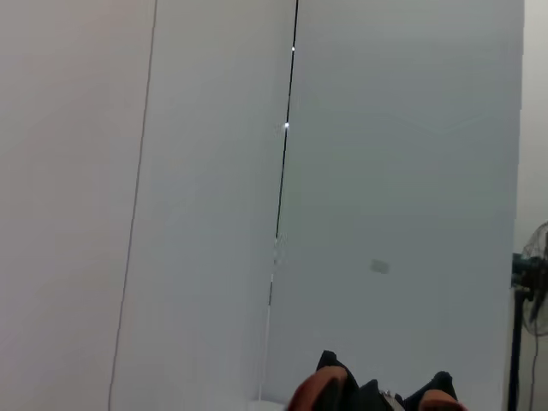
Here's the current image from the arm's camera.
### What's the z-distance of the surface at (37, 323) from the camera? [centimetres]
49.6 centimetres

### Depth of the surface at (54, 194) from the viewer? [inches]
20.1 inches

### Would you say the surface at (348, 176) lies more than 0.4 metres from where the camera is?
yes

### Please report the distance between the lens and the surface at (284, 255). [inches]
38.5 inches

